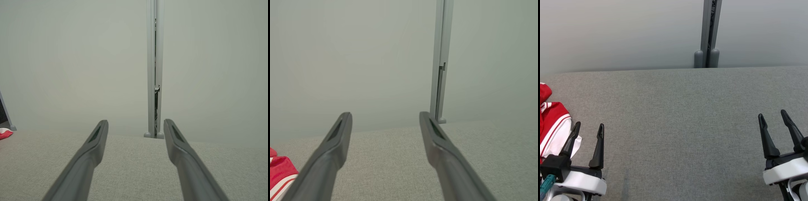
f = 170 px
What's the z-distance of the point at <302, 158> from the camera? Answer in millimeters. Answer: It's 343 mm away.
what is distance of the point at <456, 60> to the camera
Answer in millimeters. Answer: About 746 mm from the camera.
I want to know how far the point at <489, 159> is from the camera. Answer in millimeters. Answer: That's 339 mm.
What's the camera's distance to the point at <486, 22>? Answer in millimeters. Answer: 718 mm, roughly.
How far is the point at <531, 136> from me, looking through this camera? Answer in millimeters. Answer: Close to 429 mm.
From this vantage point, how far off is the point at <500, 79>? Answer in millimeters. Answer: Close to 826 mm.
